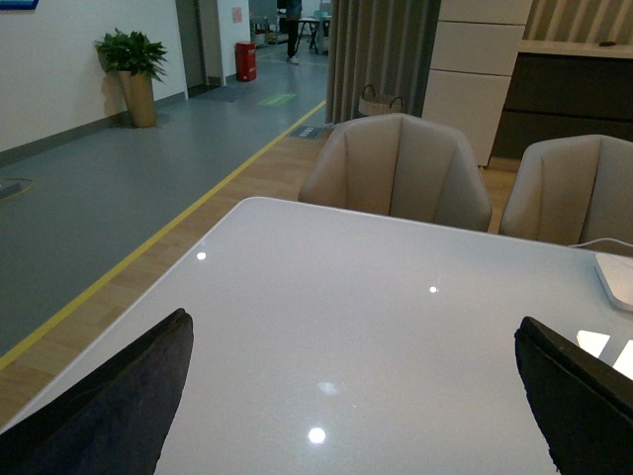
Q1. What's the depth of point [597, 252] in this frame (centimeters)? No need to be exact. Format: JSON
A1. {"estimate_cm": 78}

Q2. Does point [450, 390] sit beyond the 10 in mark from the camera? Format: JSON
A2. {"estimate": true}

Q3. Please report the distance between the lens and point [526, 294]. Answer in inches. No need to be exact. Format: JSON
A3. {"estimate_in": 26}

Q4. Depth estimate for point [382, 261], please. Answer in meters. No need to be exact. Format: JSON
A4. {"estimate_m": 0.73}

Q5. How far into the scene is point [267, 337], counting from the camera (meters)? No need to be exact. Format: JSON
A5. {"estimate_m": 0.55}

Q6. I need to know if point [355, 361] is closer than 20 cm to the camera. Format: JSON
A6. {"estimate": false}

